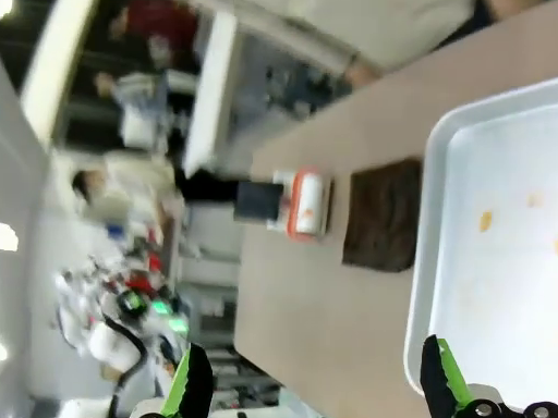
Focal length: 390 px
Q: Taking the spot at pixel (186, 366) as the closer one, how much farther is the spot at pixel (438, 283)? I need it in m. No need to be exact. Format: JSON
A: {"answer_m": 0.3}
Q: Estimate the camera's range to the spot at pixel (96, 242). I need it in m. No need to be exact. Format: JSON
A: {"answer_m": 5.5}
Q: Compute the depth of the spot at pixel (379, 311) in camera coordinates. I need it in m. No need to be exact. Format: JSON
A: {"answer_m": 0.6}
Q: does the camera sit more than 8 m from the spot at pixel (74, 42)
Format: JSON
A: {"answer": false}
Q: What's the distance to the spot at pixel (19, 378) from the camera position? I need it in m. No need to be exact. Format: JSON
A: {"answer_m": 4.4}
